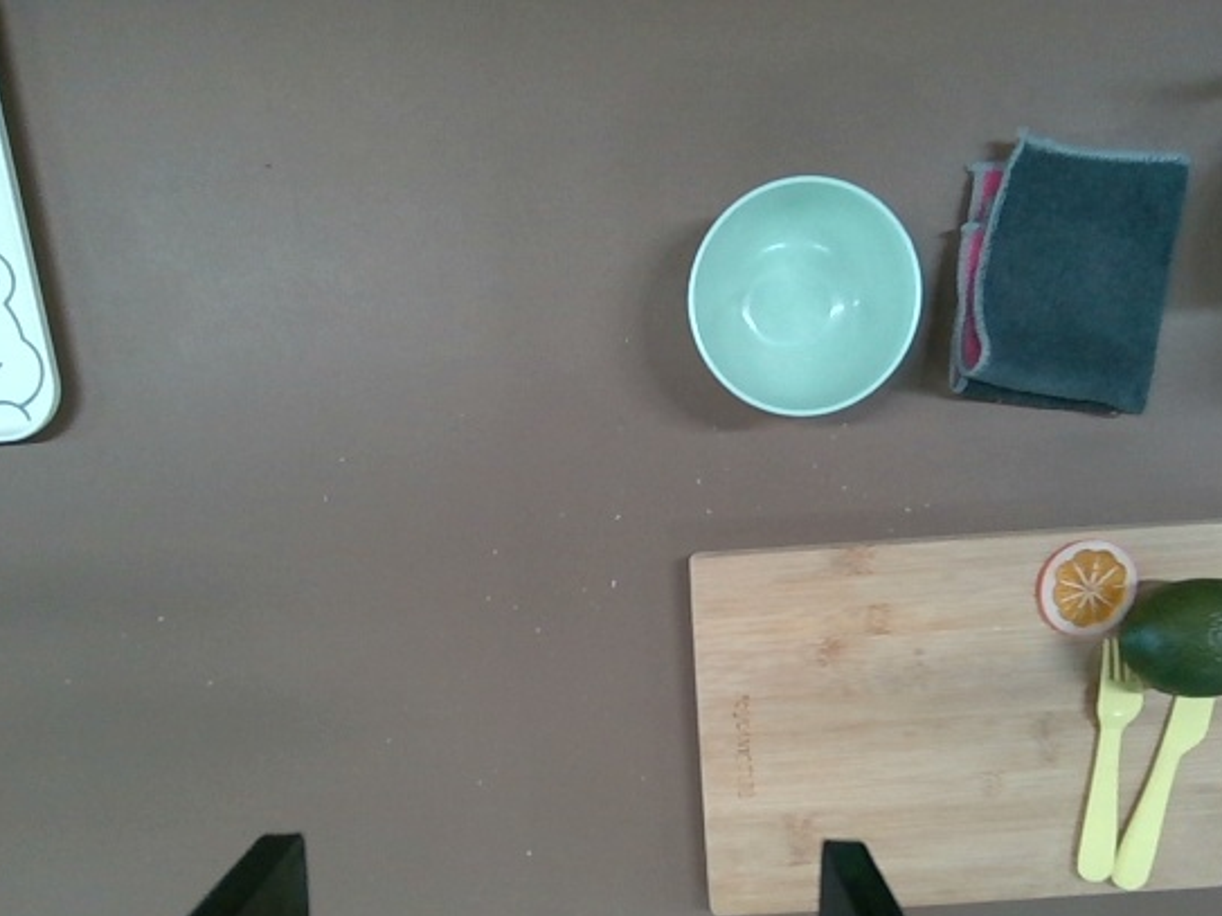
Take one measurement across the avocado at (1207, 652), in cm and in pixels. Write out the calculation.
Real span ≈ 6.4 cm
Edges: (1207, 579), (1207, 696)
Span in pixels = 696 - 579 = 117 px
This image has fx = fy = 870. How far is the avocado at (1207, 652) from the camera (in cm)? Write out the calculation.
Distance = focal length * real span / span in pixels = 870 * 6.4 / 117 = 47.6 cm
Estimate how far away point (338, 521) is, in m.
0.528
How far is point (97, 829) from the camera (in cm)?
57.2
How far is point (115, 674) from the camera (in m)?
0.551
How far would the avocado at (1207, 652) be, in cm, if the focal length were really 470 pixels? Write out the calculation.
Distance = focal length * real span / span in pixels = 470 * 6.4 / 117 = 25.7 cm
